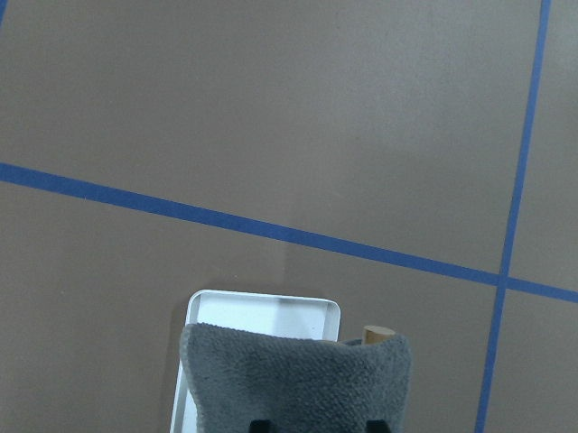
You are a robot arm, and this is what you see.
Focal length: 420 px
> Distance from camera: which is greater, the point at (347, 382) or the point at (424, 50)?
The point at (424, 50) is further away.
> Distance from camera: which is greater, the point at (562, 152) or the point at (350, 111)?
The point at (562, 152) is further away.
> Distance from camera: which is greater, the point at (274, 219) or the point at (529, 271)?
The point at (529, 271) is further away.
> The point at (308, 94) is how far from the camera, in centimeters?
The camera is 29.9 cm from the point at (308, 94).
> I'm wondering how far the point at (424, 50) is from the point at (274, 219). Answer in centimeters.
About 18.4 cm.
